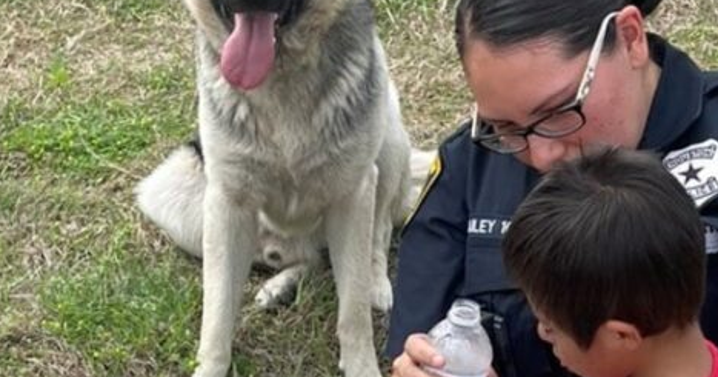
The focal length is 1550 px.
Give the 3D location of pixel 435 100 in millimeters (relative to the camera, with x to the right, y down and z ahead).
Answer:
(267, -304, 5409)

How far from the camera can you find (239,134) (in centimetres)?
395

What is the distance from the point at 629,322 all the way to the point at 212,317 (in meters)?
1.98

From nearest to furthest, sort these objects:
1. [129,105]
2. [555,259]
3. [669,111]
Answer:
[555,259]
[669,111]
[129,105]

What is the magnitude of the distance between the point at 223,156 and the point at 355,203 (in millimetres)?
359

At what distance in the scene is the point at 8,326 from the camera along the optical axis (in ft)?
13.3

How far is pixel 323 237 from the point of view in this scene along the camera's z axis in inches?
173

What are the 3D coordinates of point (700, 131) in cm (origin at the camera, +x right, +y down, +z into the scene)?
(58, -10, 261)

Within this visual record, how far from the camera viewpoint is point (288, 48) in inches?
155

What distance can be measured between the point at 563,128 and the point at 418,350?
41 centimetres

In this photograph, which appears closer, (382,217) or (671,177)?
(671,177)

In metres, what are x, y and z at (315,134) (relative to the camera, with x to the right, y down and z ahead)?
(-0.11, -0.14, 3.96)

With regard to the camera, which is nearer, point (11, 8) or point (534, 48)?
point (534, 48)

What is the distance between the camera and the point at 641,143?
2584 mm

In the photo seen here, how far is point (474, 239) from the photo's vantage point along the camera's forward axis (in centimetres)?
271

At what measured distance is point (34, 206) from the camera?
4.72 meters

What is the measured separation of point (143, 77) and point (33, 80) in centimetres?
38

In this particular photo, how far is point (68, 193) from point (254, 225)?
2.96ft

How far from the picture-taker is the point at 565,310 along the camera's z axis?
2.13 m

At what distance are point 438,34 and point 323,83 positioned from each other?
193cm

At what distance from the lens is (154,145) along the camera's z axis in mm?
5124

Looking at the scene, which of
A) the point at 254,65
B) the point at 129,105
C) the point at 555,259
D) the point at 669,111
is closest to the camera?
the point at 555,259

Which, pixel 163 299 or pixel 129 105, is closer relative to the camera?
pixel 163 299
